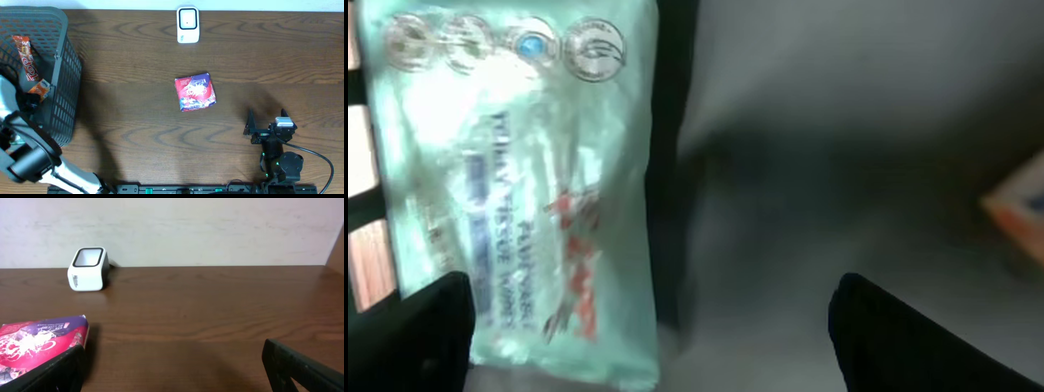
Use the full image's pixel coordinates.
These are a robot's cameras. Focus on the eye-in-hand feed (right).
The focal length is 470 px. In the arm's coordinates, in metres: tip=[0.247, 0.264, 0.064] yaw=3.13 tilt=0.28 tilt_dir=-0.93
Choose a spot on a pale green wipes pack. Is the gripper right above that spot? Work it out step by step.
Pale green wipes pack: at (524, 135)
Where the gripper would land: (671, 214)
Error right in the picture ≈ -0.030 m
Error up in the picture ≈ 0.030 m
Picture right, in the arm's axes = (cos(yaw), sin(yaw)) = (cos(3.13), sin(3.13)) = (-1.000, 0.012)
Picture up, in the arm's axes = (-sin(yaw), cos(yaw)) = (-0.012, -1.000)
Move = error right × picture right + error up × picture up = -0.030 × (-1.000, 0.012) + 0.030 × (-0.012, -1.000) = (0.030, -0.030) m
Target = tip + move = (0.247, 0.264) + (0.030, -0.030) = (0.277, 0.234) m
Length of the move = √(0.030² + (-0.030)²) = 0.042 m
Lined up (within 0.02 m)? 0.042 ≥ 0.02, so no
